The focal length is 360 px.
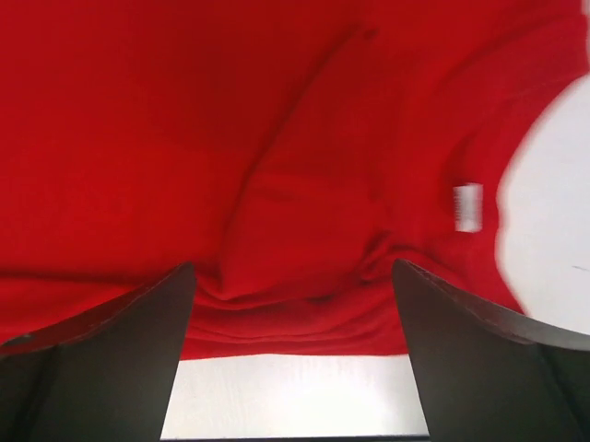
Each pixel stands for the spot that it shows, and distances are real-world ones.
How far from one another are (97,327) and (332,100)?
6.09 inches

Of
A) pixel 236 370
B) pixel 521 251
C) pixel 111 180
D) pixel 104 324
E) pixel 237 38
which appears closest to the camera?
pixel 104 324

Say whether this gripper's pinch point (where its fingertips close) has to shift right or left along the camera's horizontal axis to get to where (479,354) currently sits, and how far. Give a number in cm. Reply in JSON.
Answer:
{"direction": "right", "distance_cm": 4.3}

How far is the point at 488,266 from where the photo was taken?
0.236 m

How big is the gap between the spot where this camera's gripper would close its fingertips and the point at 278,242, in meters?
0.076

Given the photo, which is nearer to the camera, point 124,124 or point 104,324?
point 104,324

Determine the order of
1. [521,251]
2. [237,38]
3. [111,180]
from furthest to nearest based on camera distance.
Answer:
[521,251], [111,180], [237,38]

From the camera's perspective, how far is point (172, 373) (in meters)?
0.122

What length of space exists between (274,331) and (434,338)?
0.143 metres

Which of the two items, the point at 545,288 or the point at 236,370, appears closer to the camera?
the point at 545,288

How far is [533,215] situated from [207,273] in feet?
0.697

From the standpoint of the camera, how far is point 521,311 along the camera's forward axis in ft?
0.844

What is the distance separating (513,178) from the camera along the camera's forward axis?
215 millimetres

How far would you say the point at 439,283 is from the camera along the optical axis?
114 millimetres

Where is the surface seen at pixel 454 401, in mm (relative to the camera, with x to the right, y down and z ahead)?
(42, 47, 94)

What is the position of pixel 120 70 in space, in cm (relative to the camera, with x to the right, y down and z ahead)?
(-9.1, -8.1, 18.5)

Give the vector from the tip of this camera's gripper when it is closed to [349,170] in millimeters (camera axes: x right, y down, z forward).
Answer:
(32, -49, 56)

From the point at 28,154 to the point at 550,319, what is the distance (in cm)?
36.4

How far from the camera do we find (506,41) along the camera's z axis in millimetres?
178

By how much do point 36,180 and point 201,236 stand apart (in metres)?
0.100

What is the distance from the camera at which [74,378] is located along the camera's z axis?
0.226 ft

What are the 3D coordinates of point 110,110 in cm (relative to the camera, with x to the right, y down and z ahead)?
(-10.1, -6.3, 19.4)

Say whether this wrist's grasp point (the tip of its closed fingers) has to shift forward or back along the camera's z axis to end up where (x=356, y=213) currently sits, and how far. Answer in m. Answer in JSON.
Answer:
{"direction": "forward", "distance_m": 0.067}

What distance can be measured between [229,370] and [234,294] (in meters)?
0.094

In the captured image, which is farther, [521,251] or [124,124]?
[521,251]

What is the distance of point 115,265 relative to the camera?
0.780 ft

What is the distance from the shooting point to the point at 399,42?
17.9cm
